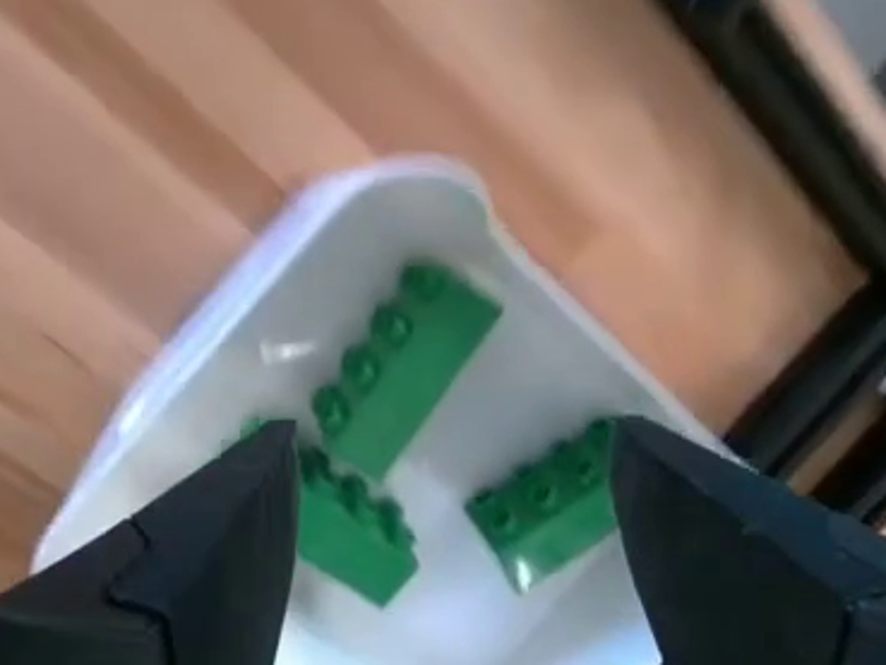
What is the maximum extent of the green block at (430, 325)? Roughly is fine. 64 mm
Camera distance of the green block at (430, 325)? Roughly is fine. 226 mm
